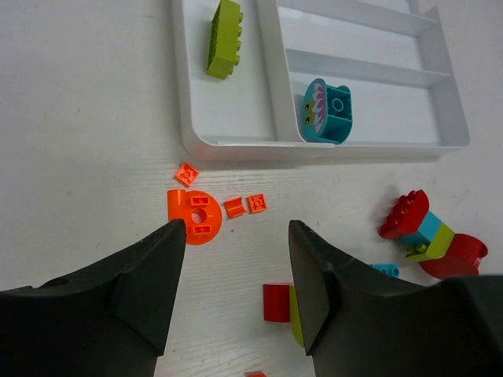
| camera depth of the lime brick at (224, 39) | 27.4 cm. |
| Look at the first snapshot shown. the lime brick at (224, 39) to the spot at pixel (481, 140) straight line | 41.9 cm. |
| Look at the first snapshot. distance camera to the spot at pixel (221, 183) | 28.2 cm. |
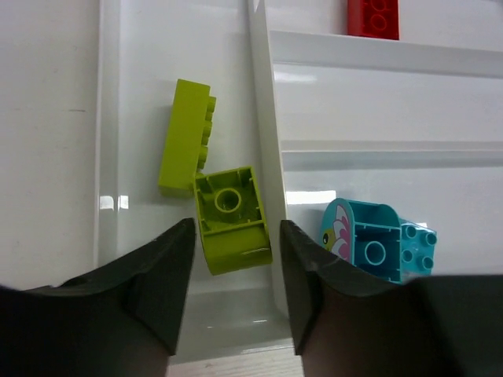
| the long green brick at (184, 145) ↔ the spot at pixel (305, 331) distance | 11.7 cm. |
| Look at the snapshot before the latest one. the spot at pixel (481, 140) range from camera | 45.9 cm. |
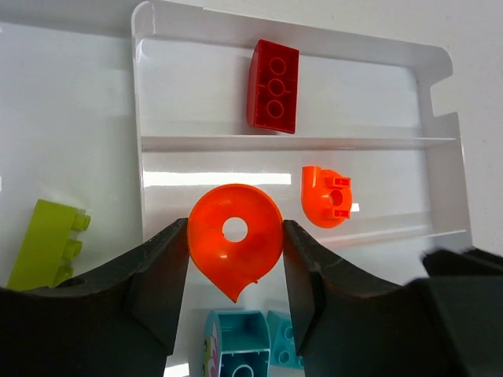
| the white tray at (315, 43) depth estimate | 23.6 cm. |
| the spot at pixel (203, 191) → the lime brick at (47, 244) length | 9.6 cm. |
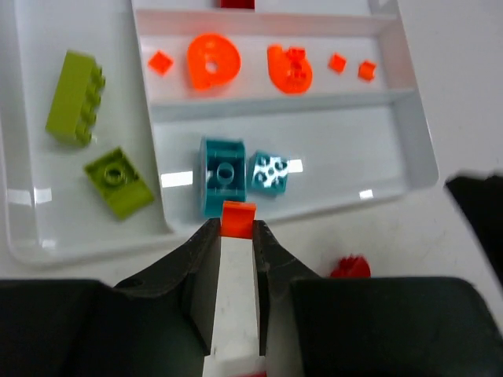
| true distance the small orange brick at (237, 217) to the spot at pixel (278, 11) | 25.7 cm. |
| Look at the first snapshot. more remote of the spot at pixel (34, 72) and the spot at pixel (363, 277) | The spot at pixel (34, 72). |
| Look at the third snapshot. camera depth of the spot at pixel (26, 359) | 4.3 cm. |
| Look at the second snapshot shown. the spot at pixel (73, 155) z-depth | 18.6 cm. |
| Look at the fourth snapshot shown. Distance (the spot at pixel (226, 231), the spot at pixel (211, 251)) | 4.6 cm. |
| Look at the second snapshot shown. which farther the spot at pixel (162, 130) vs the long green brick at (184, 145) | The spot at pixel (162, 130). |
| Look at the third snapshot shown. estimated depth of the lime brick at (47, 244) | 15.5 cm. |
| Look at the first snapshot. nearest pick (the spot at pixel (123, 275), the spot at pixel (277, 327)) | The spot at pixel (123, 275). |
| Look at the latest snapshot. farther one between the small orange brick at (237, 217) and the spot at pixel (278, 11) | The spot at pixel (278, 11). |
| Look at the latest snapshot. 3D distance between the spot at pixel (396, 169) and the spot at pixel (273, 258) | 28.0 cm. |
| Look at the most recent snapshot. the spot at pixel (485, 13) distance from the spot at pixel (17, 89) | 54.1 cm. |
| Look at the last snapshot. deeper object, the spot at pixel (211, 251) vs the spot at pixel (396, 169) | The spot at pixel (396, 169). |
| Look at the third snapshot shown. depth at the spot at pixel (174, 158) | 20.8 cm. |
